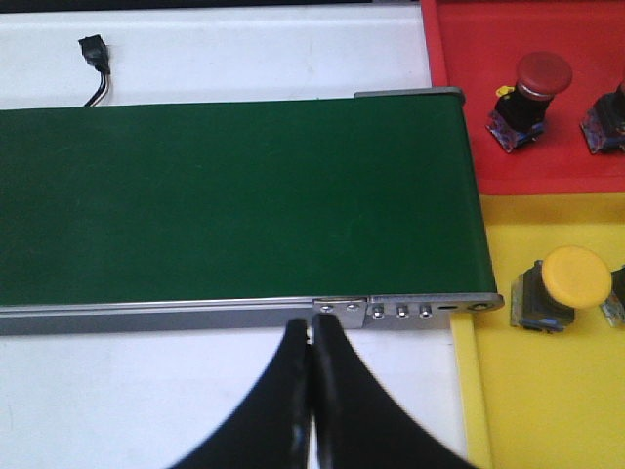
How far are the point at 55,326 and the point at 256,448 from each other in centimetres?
31.4

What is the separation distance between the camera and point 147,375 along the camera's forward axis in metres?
0.340

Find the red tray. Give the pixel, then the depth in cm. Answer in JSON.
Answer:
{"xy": [469, 59], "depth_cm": 44.9}

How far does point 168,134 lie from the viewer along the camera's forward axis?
0.341 m

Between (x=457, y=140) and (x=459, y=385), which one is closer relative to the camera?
(x=459, y=385)

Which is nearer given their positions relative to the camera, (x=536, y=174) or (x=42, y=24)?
(x=536, y=174)

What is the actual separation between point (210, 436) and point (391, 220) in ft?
0.821

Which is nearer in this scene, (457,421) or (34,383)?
(457,421)

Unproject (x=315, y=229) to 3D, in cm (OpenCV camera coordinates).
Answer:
(0.4, 0.4, 30.7)

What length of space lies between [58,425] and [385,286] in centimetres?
24.0

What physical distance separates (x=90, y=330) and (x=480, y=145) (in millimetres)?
338

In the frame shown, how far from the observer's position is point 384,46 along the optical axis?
46.1cm

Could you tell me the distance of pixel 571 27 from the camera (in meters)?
0.460

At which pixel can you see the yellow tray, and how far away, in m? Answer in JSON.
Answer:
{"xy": [508, 411], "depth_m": 0.319}

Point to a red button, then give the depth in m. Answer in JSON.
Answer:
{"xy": [532, 87], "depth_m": 0.342}

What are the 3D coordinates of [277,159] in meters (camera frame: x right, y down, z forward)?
(-0.021, -0.043, 0.330)

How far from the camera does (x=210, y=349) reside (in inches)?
13.64

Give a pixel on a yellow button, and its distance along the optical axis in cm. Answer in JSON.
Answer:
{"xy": [565, 285], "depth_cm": 27.9}

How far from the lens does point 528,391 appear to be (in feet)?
1.064

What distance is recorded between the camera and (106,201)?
1.050 feet

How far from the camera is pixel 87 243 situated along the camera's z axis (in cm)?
30.8
